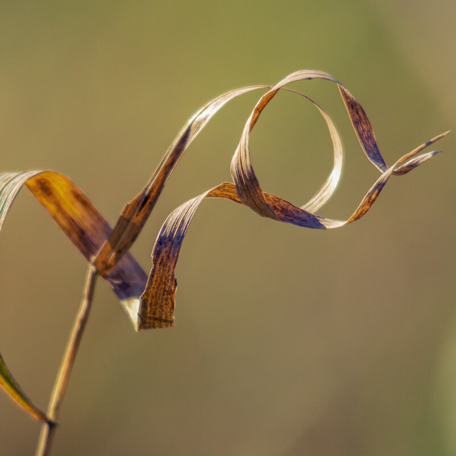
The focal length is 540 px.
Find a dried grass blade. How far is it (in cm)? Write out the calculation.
Pixel: (262, 200)
Edge pixels: (142, 296), (443, 134)
Size in pixels = √((443 − 142)² + (296 − 134)²) = 342 px
Actual size ≈ 6.0 cm
Depth = focal length × actual size ÷ size in pixels = 540 × 6.0 ÷ 342 = 9.5 cm
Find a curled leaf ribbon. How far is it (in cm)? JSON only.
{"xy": [131, 221], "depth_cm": 9.8}
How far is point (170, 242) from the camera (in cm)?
9.3
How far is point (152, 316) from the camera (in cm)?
9.3
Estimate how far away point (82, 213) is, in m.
0.114
